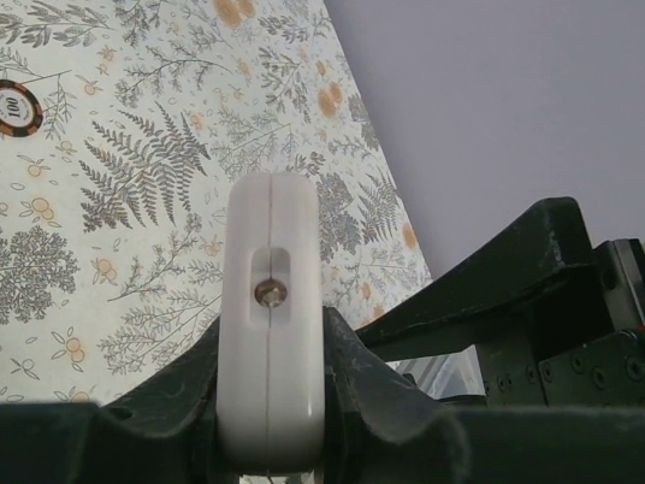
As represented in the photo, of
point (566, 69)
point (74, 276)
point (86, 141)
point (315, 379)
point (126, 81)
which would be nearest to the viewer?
point (315, 379)

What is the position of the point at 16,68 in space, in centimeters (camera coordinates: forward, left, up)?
(34.4, 21.1, 12.0)

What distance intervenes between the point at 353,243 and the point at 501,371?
45.6 centimetres

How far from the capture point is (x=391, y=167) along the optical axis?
822 millimetres

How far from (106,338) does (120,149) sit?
0.148 m

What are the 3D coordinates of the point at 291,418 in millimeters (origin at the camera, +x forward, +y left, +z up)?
(91, 6, -31)

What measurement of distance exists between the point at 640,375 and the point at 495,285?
0.148ft

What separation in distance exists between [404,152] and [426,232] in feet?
0.431

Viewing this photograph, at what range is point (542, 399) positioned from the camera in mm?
175

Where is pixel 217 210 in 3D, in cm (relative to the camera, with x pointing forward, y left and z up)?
(47.1, 9.7, 2.9)

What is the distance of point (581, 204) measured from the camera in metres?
0.713

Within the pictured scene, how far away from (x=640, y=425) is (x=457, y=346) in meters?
0.173

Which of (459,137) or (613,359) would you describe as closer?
(613,359)

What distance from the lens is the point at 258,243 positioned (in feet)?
0.343

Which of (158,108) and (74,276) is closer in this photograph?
(74,276)

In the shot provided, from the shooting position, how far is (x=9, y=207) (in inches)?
12.46

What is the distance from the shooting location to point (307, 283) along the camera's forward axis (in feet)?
0.341

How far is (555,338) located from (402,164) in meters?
0.659

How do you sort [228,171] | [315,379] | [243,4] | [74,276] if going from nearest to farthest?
[315,379], [74,276], [228,171], [243,4]

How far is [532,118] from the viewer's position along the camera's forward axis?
0.709 m

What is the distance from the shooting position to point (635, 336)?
131 millimetres

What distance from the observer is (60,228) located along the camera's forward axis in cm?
34.2

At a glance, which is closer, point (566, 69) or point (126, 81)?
point (126, 81)
